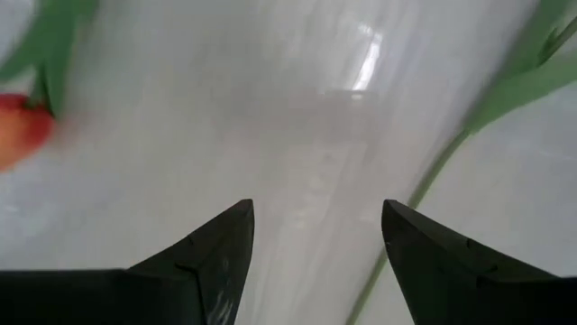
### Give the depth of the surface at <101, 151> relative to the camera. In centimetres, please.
16.5 cm.

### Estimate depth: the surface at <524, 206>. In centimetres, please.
18.0 cm from the camera.

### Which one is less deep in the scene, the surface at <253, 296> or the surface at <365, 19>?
The surface at <365, 19> is closer to the camera.

